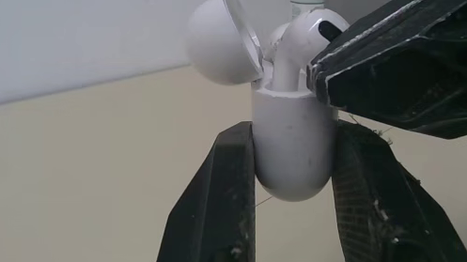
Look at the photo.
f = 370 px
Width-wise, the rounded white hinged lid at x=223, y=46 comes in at 16mm.
